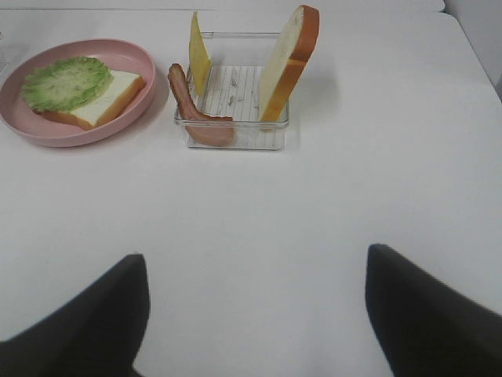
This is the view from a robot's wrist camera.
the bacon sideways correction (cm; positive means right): -3.5
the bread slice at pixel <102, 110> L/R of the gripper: left
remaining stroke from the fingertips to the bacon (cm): 35.1
